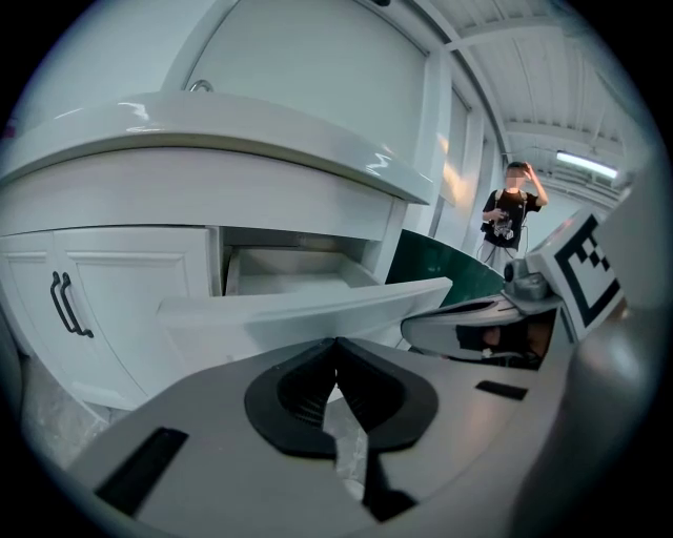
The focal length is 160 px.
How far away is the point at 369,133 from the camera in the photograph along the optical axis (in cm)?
78.3

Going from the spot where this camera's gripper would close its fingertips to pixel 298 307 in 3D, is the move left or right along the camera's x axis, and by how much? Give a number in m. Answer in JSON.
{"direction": "left", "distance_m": 0.032}

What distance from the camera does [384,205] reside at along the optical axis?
0.887 ft

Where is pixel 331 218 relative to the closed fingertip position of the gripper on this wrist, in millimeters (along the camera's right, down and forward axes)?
(-14, -125, 122)

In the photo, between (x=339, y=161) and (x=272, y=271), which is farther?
(x=272, y=271)

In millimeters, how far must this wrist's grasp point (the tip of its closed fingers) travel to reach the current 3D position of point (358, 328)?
16

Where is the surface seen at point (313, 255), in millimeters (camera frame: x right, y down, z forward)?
(-48, -22, 344)

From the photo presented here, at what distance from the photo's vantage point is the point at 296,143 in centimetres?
13.6

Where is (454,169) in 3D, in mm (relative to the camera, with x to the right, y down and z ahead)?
(1322, -1069, 1349)

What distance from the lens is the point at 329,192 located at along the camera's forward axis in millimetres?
213

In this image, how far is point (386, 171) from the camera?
0.655 feet

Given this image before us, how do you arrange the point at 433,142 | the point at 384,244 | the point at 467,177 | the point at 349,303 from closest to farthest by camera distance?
the point at 349,303 → the point at 384,244 → the point at 433,142 → the point at 467,177

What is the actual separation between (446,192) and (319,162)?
1.84 meters

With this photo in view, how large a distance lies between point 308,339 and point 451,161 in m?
2.07

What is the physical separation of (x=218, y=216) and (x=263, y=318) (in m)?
0.15

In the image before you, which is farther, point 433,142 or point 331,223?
point 433,142

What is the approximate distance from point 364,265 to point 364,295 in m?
0.23

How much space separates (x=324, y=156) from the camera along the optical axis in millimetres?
155

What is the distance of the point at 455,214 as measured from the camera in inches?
62.66

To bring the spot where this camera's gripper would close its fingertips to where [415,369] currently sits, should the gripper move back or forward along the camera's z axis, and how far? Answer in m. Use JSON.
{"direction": "back", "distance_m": 0.047}

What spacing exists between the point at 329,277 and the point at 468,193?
2.09 meters

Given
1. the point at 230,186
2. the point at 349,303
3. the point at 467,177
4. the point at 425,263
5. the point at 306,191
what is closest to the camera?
the point at 349,303

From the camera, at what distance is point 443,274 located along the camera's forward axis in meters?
0.37

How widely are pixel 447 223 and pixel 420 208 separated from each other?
0.99 metres

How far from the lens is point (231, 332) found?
0.08 metres

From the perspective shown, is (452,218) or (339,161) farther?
(452,218)

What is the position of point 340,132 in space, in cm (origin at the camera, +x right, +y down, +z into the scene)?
(0.5, -15.3, 15.0)
